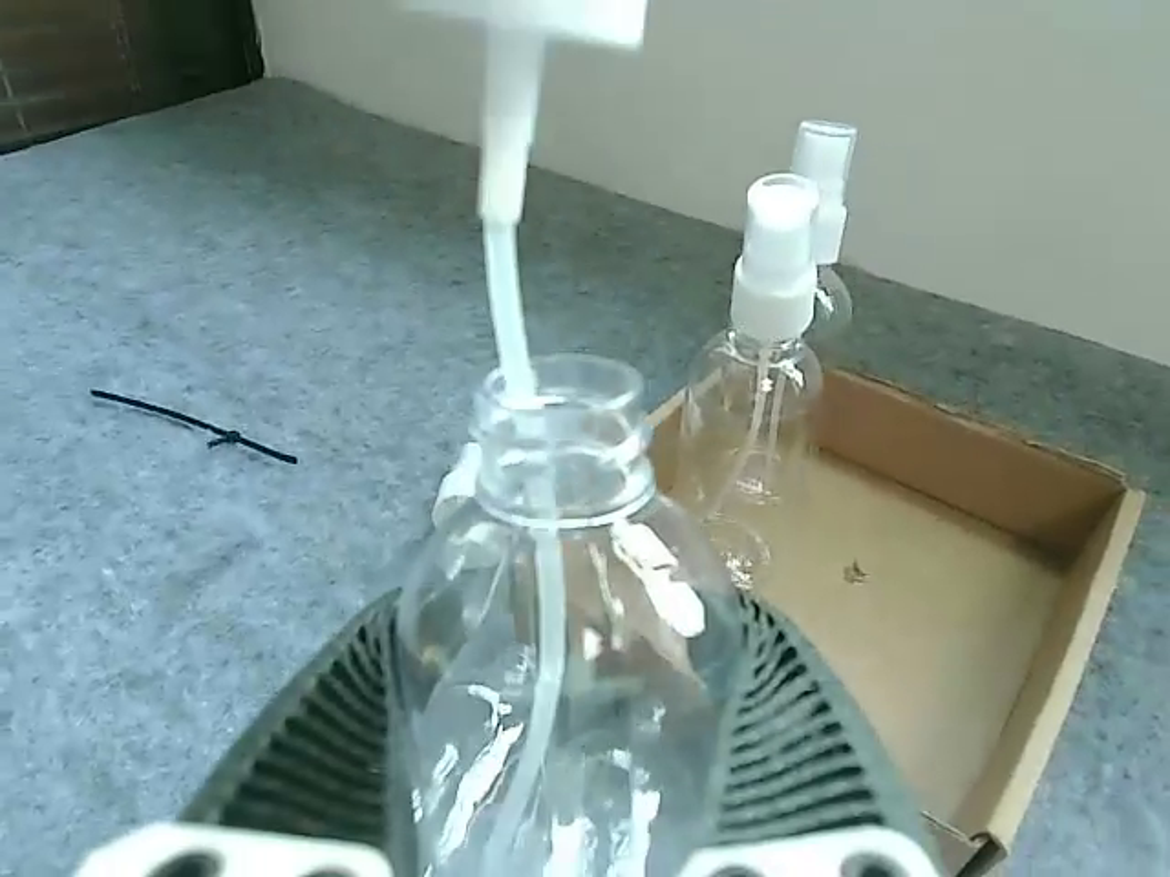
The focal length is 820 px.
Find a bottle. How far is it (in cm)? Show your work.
Pixel: (640, 640)
Opposite edges: (397, 615), (739, 615)
Span in the image = 739 − 397 = 342 px
Real span ≈ 4.4 cm
Depth = focal length × real span ÷ span in the image = 820 × 4.4 ÷ 342 = 10.5 cm
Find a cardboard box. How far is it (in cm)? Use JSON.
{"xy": [947, 570], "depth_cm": 30.4}
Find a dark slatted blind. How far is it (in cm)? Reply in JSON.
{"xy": [83, 63], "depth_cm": 59.0}
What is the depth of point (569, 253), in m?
0.48
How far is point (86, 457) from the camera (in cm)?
33.5
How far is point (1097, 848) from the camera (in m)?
0.23
